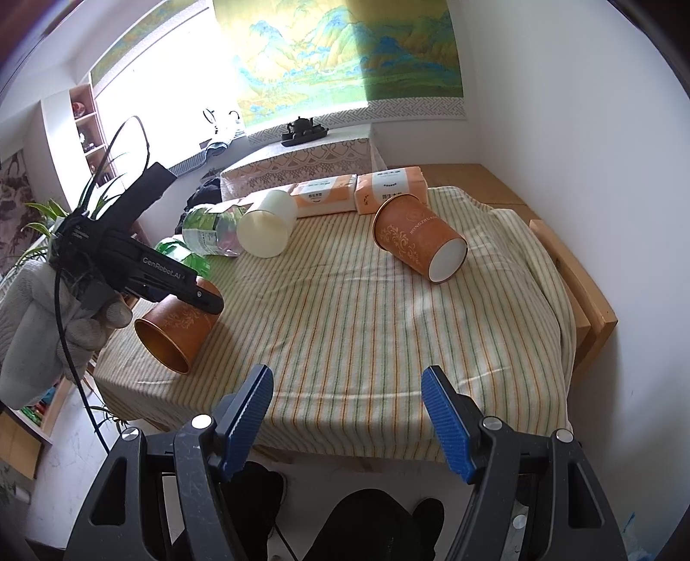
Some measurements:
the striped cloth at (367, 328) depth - 24.2 centimetres
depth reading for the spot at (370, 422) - 17.5 centimetres
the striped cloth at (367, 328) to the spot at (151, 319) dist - 20.1 centimetres
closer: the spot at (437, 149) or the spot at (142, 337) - the spot at (142, 337)
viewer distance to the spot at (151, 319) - 19.2 centimetres
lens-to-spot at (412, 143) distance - 150.7 centimetres
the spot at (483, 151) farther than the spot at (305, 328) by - 113.3 centimetres
